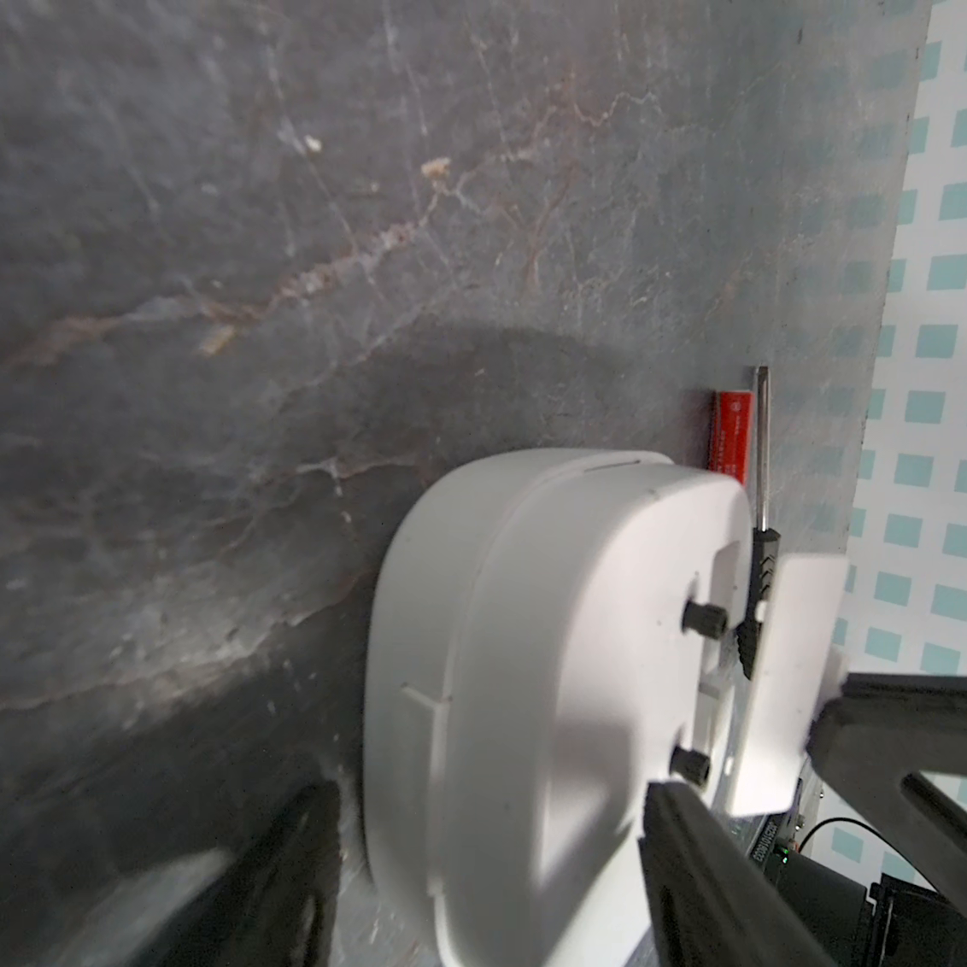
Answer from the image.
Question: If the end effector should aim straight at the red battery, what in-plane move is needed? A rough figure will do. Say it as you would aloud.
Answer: Ninety-one millimetres to the right / twenty-three millimetres up.

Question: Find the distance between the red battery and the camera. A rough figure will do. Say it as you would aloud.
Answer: Two hundred seven millimetres.

